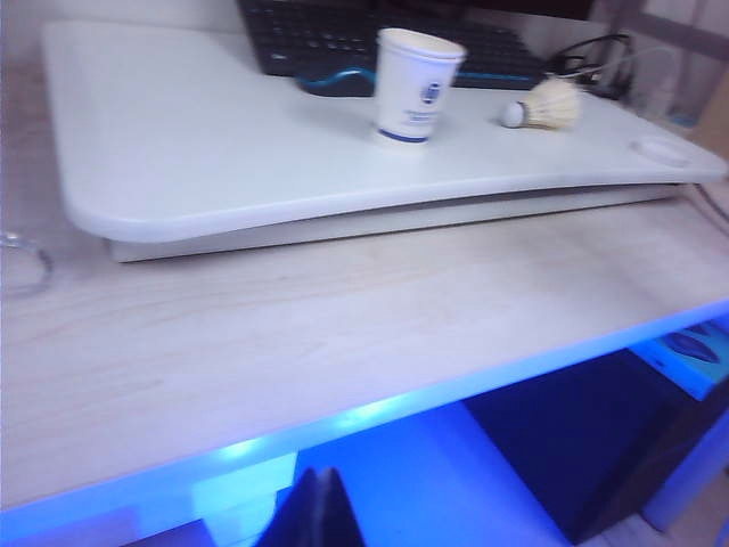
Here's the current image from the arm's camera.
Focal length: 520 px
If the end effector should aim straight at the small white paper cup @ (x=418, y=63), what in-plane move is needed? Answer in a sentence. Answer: Shift it 1.7 inches to the right and 1.0 inches up.
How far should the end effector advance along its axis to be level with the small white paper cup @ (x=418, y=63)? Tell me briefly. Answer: 15.5 inches ahead.
